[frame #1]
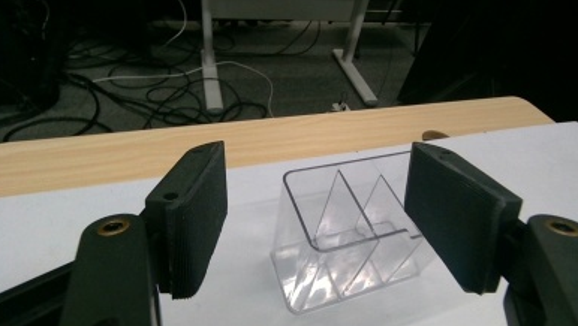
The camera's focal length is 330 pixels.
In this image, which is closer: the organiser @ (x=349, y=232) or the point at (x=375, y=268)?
point at (x=375, y=268)
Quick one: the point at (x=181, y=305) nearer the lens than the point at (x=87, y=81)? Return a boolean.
true
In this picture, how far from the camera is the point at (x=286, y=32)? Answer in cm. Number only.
200.3
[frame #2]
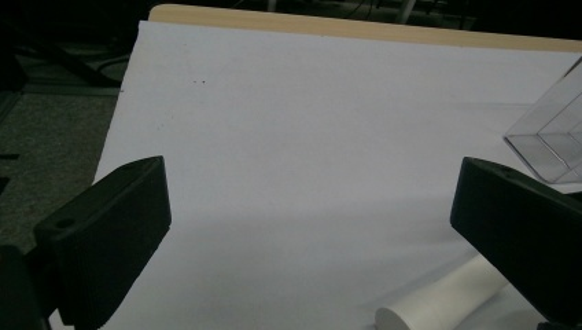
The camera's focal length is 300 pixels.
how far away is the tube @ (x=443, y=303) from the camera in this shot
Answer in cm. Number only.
14.4
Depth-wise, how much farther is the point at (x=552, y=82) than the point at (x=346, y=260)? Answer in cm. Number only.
19.9
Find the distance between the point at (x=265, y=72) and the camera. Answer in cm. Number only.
29.0
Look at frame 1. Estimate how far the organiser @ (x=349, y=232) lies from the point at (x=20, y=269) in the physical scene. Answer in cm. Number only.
26.1
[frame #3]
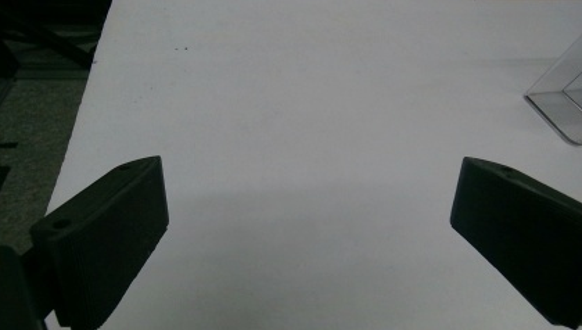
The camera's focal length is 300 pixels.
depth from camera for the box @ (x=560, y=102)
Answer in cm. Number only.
25.6
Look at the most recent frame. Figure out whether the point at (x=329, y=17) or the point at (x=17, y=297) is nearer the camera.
point at (x=17, y=297)
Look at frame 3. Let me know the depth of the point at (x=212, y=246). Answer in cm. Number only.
14.8
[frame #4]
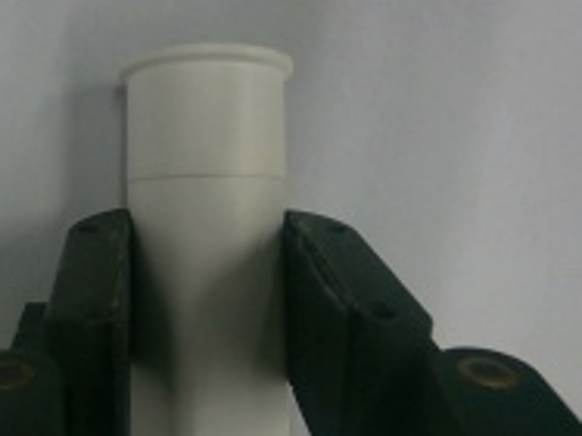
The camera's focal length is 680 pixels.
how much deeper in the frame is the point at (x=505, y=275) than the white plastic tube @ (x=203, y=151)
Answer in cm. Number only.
8.3
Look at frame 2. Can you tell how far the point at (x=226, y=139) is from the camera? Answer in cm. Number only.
22.4
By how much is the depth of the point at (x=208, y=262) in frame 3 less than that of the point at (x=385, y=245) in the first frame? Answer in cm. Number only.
5.8
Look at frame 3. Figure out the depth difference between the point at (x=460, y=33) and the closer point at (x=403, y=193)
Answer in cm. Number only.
12.9
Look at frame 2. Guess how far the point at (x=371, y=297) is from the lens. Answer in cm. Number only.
16.6
